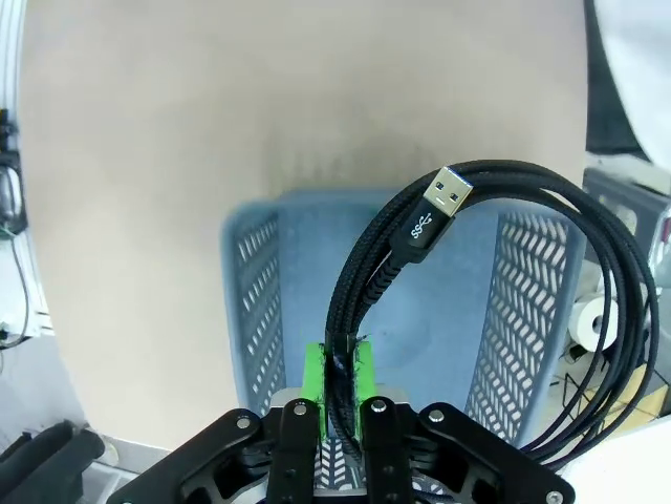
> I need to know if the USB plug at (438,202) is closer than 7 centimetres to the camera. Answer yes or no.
no
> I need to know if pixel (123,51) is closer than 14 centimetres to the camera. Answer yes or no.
no
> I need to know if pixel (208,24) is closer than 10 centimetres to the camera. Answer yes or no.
no
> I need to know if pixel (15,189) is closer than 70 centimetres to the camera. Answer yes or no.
yes
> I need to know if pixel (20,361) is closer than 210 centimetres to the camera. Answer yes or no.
yes
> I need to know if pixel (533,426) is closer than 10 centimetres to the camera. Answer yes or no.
no
